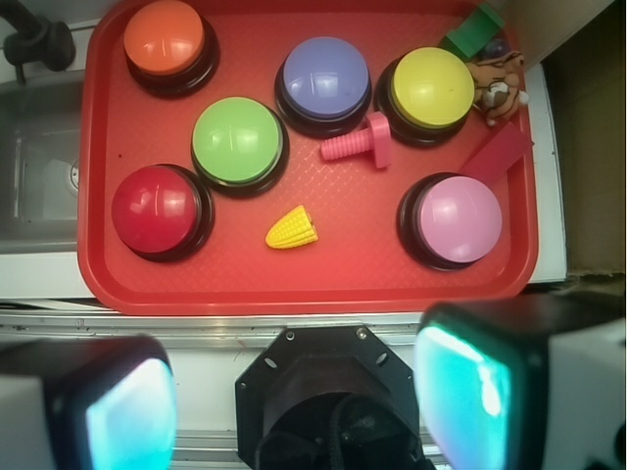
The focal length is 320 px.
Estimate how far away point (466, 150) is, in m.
0.30
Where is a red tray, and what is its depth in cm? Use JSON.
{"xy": [294, 284], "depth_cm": 28.8}
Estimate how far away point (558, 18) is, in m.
0.23
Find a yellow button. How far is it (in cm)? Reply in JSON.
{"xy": [431, 88], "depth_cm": 26.3}
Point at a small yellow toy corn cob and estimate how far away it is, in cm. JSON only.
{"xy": [292, 230], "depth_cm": 26.8}
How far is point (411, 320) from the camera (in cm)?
27.8
